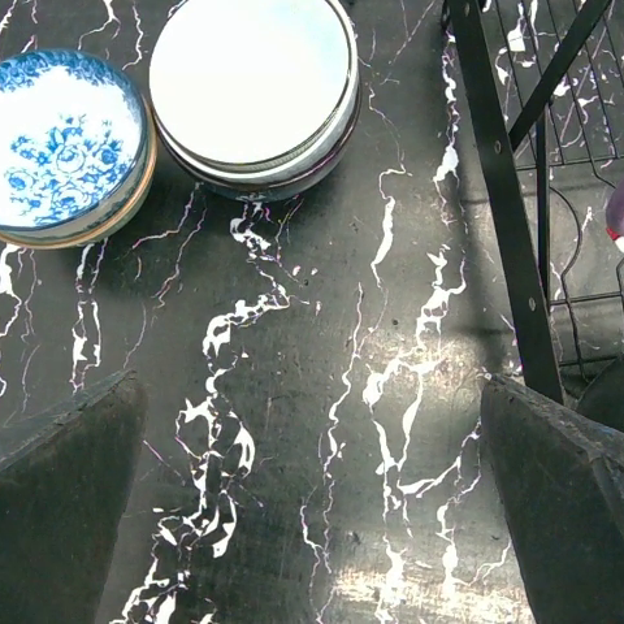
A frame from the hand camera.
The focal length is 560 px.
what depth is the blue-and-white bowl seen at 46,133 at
Estimated at 34.6 centimetres.
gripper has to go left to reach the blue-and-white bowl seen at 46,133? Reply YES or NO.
YES
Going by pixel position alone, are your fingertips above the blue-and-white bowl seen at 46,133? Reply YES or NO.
NO.
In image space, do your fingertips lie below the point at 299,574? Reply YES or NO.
NO.
